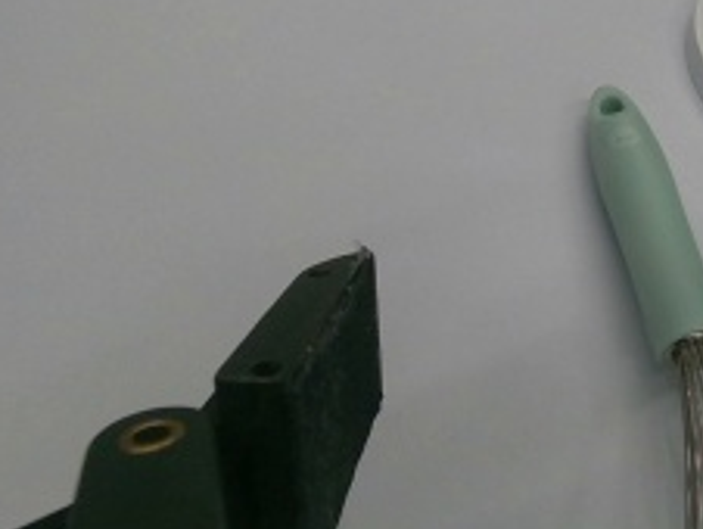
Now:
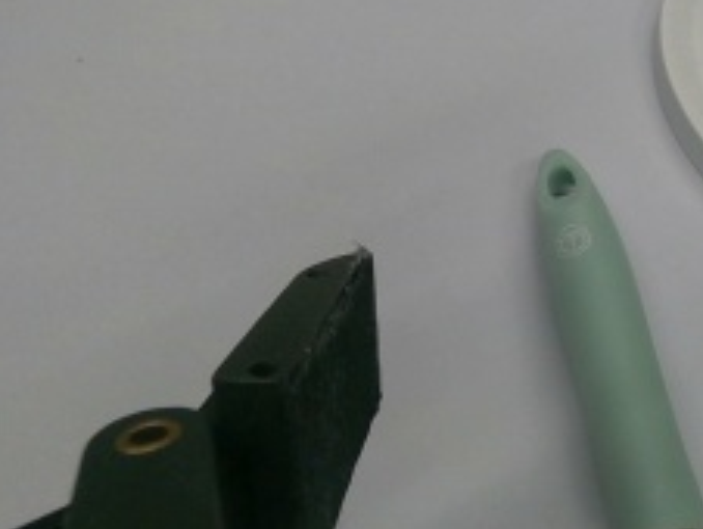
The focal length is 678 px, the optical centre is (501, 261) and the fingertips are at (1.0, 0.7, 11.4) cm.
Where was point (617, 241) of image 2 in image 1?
[658, 147]
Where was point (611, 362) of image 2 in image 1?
[654, 221]
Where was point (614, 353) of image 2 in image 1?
[657, 215]
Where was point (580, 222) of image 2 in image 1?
[630, 126]
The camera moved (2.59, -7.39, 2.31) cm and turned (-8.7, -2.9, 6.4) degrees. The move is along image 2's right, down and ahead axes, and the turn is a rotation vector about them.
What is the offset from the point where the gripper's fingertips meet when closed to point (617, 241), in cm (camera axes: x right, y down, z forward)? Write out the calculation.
In image 1: (658, 147)
Lens distortion: small
Corrected for the turn = (658, 147) rotated by (8.7, 2.9, -6.4) degrees = (681, 15)
Disparity in y = 15 - 241 = -226 px
Pixels from centre = 15 - 261 = -246 px
Depth = (focal length × move down - pixels from centre × move ahead) / disparity = (678 × (-7.39) - (-246) × 2.31) / (-226) = (-5010.42 - (-568.26)) / (-226) = -4442.16 / (-226) = 19.7 cm
Right of the camera = (x - centre x) × depth / focal length = (617 - 501) × 19.7 / 678 = 3.4 cm
Down from the camera = (y - centre y) × depth / focal length = (241 - 261) × 19.7 / 678 = -0.6 cm
Offset = (right, down, depth) - fingertips = (3.4, -0.6, 19.7) - (1.0, 0.7, 11.4) = (2.4, -1.3, 8.3) cm
Is that point where the fingertips would close? no
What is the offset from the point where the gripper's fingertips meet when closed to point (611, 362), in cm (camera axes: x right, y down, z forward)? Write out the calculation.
In image 1: (654, 221)
Lens distortion: small
Corrected for the turn = (654, 221) rotated by (8.7, 2.9, -6.4) degrees = (683, 95)
Disparity in y = 95 - 362 = -267 px
Pixels from centre = 95 - 261 = -166 px
Depth = (focal length × move down - pixels from centre × move ahead) / disparity = (678 × (-7.39) - (-166) × 2.31) / (-267) = (-5010.42 - (-383.46)) / (-267) = -4626.96 / (-267) = 17.3 cm
Right of the camera = (x - centre x) × depth / focal length = (611 - 501) × 17.3 / 678 = 2.8 cm
Down from the camera = (y - centre y) × depth / focal length = (362 - 261) × 17.3 / 678 = 2.6 cm
Offset = (right, down, depth) - fingertips = (2.8, 2.6, 17.3) - (1.0, 0.7, 11.4) = (1.8, 1.9, 5.9) cm
Is that point where the fingertips would close? no
